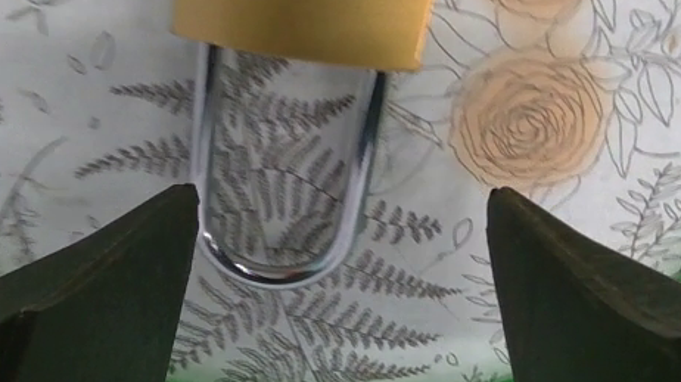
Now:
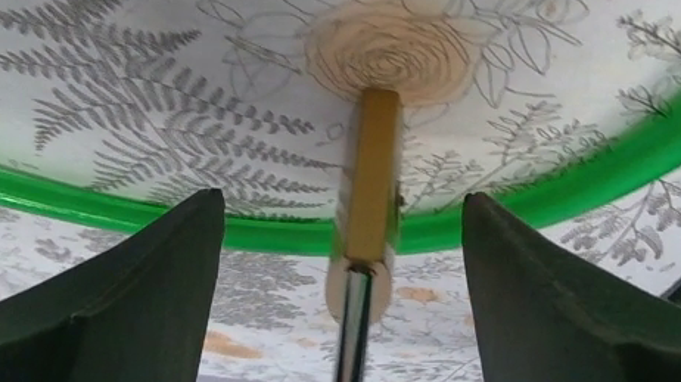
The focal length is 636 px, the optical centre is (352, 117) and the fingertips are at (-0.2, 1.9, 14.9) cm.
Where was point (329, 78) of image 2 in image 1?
[469, 151]
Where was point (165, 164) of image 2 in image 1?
[260, 312]
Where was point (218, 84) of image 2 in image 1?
[354, 171]
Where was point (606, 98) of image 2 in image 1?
out of view
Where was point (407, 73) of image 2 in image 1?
[544, 135]
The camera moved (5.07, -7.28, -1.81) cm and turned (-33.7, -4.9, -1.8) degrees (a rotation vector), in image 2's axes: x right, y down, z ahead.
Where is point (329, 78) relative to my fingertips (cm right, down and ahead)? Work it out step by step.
Match in image 1: (469, 151)
Lens distortion: small
Corrected for the turn = (469, 151) rotated by (33.7, 4.9, 1.8) degrees = (557, -258)
Shift in y = -258 - 78 = -336 px
Pixels from centre = -258 - 117 = -375 px
Depth = (focal length * move down - pixels from centre * move ahead) / shift = (636 * (-7.28) - (-375) * (-1.81)) / (-336) = (-4630.08 - 678.75) / (-336) = -5308.83 / (-336) = 15.8 cm
Right of the camera = (x - centre x) * depth / focal length = (329 - 352) * 15.8 / 636 = -0.6 cm
Down from the camera = (y - centre y) * depth / focal length = (78 - 117) * 15.8 / 636 = -1.0 cm
Offset = (right, down, depth) - fingertips = (-0.6, -1.0, 15.8) - (-0.2, 1.9, 14.9) = (-0.4, -2.9, 0.9) cm
Between the fingers? no
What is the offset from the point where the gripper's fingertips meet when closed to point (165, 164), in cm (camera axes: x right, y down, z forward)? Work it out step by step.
Match in image 1: (260, 312)
Lens distortion: small
Corrected for the turn = (260, 312) rotated by (33.7, 4.9, 1.8) degrees = (317, -76)
Shift in y = -76 - 164 = -240 px
Pixels from centre = -76 - 117 = -193 px
Depth = (focal length * move down - pixels from centre * move ahead) / shift = (636 * (-7.28) - (-193) * (-1.81)) / (-240) = (-4630.08 - 349.33) / (-240) = -4979.41 / (-240) = 20.7 cm
Right of the camera = (x - centre x) * depth / focal length = (165 - 352) * 20.7 / 636 = -6.1 cm
Down from the camera = (y - centre y) * depth / focal length = (164 - 117) * 20.7 / 636 = 1.5 cm
Offset = (right, down, depth) - fingertips = (-6.1, 1.5, 20.7) - (-0.2, 1.9, 14.9) = (-5.9, -0.4, 5.8) cm
Between the fingers? no
